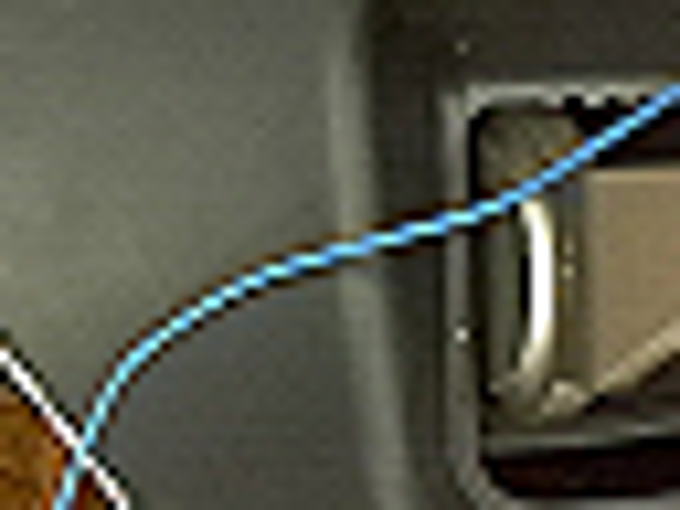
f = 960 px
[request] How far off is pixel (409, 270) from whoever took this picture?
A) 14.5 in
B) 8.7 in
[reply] A
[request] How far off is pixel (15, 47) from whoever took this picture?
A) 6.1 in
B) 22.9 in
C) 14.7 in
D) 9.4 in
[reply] C
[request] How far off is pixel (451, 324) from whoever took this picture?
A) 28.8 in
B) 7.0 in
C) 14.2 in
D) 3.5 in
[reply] C
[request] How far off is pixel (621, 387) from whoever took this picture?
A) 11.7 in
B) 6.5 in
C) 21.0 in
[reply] A
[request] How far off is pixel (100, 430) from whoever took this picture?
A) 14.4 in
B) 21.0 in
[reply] A
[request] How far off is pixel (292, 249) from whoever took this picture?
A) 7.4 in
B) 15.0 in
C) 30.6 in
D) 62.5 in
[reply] B
